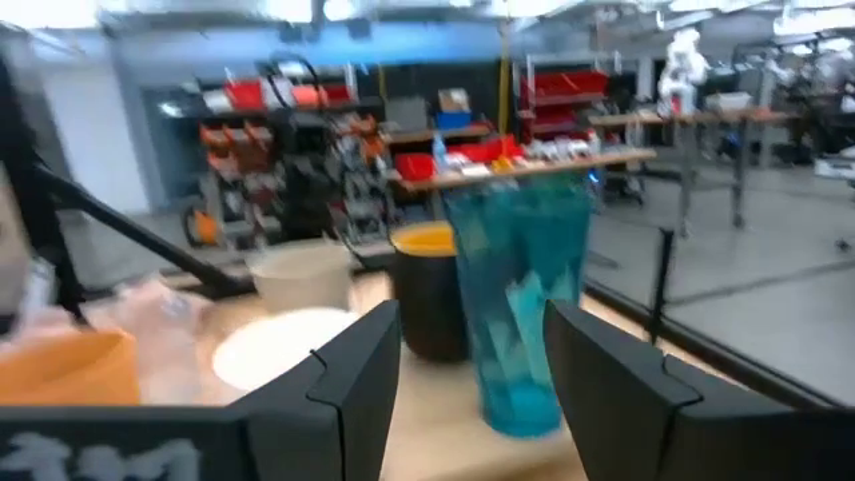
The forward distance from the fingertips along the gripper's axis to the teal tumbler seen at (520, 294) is 13.0 centimeters.
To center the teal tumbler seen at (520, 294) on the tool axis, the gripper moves 4.2 centimeters right and 6.1 centimeters down.
